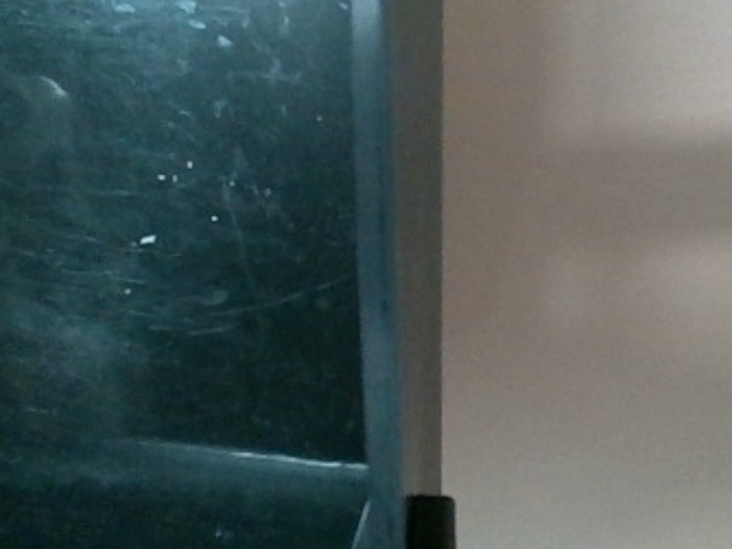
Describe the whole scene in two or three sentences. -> A dark teal, scuffed surface with pale specks and scratches fills the left side, bordered by a bluish-grey upright edge. To the right is a plain, blurry, pale beige area. A small dark piece pokes in at the bottom.
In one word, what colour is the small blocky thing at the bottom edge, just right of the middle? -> Black
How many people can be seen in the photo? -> There are no people in the photo.
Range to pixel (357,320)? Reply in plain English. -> About 21.1 cm.
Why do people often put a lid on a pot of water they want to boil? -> The lid traps heat, so the water boils sooner.
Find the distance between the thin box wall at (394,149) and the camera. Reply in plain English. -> 10.1 cm.
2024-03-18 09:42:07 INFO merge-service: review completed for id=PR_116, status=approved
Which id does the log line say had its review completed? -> The id is PR_116.
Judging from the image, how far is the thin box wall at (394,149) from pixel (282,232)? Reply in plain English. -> About 10.9 cm, straight-line.
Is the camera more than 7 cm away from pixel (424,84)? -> Yes.
